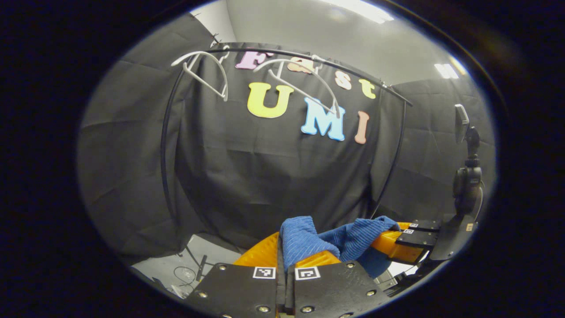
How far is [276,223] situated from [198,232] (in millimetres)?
667

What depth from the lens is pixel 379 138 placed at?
0.887 metres

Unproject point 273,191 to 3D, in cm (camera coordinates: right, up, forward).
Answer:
(-5.0, -20.3, 80.8)

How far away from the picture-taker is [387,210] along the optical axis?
89.6 cm

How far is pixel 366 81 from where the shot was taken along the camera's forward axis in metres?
0.901

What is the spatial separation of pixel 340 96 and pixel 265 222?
1.133m

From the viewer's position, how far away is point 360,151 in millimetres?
891

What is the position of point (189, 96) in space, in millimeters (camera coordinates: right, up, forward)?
(-699, 551, 785)

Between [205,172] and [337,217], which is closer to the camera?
[205,172]

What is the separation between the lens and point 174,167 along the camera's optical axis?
774 millimetres

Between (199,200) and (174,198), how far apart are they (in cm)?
20.8

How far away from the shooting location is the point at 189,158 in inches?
31.18

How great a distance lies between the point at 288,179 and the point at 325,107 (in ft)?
1.689

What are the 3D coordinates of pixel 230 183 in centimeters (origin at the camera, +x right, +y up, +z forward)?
(-30.7, -14.9, 78.6)

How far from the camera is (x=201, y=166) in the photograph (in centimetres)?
78.9

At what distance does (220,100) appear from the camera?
83.6 centimetres

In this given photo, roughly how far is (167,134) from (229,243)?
103.5 centimetres

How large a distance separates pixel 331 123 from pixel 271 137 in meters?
0.412

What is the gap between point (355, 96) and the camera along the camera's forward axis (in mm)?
885
